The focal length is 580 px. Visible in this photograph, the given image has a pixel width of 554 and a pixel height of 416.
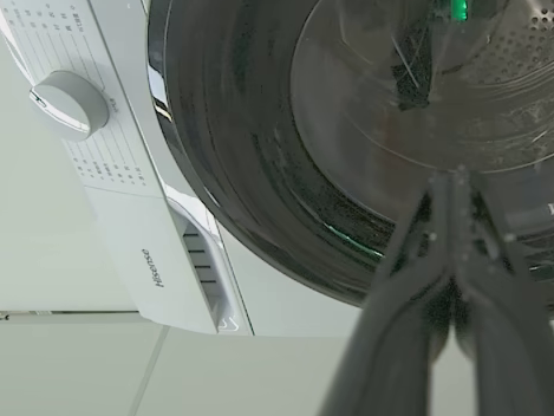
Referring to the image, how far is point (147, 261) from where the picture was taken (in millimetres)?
632

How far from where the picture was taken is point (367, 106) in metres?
0.477

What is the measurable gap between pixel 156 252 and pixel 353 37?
1.015ft

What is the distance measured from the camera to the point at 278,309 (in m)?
0.617

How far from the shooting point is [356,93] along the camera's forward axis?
46.5 centimetres

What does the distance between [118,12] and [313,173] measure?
188 mm

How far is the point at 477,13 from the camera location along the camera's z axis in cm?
40.9

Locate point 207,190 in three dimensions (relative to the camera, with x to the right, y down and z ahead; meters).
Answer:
(-0.055, -0.015, 0.504)

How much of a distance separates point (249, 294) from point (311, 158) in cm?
18.9

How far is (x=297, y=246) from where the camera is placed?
52.8cm

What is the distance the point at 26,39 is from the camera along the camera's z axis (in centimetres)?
51.0

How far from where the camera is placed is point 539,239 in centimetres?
50.6

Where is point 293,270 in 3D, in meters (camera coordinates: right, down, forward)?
(0.015, 0.055, 0.547)

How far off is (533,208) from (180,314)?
38.3 cm

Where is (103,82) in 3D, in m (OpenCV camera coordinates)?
(-0.136, -0.103, 0.511)

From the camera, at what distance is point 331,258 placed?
534 mm
